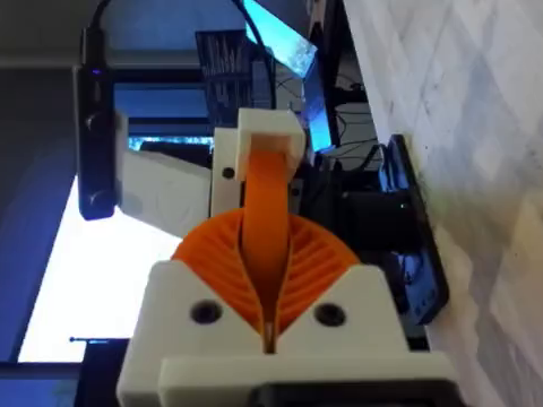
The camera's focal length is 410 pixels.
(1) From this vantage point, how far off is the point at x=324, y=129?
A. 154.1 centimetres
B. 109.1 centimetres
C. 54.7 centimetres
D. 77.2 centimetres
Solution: B
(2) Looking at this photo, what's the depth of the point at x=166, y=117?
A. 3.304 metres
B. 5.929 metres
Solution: A
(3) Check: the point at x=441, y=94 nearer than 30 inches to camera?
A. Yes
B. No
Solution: A
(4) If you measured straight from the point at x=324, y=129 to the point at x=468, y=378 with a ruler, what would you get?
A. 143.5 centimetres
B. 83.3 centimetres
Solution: B
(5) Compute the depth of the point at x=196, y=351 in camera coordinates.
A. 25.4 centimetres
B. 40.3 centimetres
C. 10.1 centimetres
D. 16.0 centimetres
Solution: C
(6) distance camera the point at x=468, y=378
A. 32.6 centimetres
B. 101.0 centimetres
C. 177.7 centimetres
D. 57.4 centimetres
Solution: A
